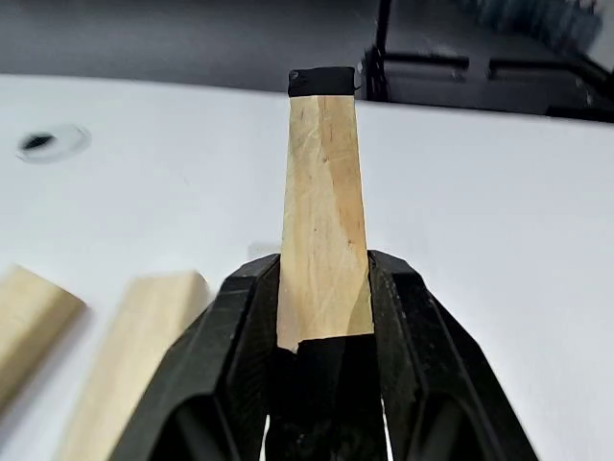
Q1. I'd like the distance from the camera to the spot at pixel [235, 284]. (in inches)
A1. 2.9 inches

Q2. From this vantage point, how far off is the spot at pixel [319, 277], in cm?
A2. 9.4 centimeters

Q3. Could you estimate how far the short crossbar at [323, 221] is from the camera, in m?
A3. 0.103 meters

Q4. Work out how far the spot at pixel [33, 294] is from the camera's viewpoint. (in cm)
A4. 14.4 centimeters

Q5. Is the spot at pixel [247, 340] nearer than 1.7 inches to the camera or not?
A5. no

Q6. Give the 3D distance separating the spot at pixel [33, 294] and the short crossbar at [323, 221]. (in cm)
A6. 15.3 centimeters

